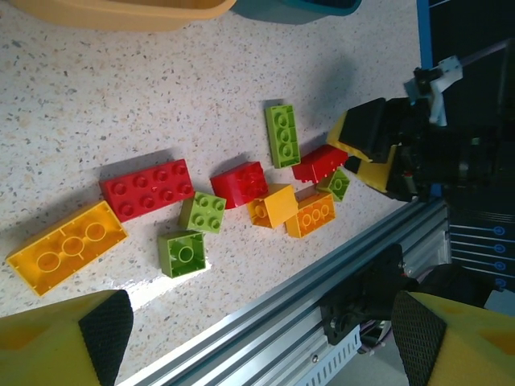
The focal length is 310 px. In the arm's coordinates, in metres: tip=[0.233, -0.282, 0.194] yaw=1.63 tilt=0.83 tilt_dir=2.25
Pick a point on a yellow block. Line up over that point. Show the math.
Yellow block: pixel (52, 255)
Spot straight below the gripper: (108, 236)
Error right in the image ≈ -0.033 m
Error up in the image ≈ -0.009 m
Image right, in the arm's axes = (cos(yaw), sin(yaw)) = (cos(1.63), sin(1.63)) = (-0.059, 0.998)
Image up, in the arm's axes = (-sin(yaw), cos(yaw)) = (-0.998, -0.059)
Move = error right × image right + error up × image up = -0.033 × (-0.059, 0.998) + (-0.009) × (-0.998, -0.059) = (0.011, -0.032) m
Goal = tip + move = (0.233, -0.282) + (0.011, -0.032) = (0.244, -0.314) m
Length of the move = √(0.011² + (-0.032)²) = 0.034 m
Lined up before moving (within 0.02 m)? 0.034 ≥ 0.02, so no
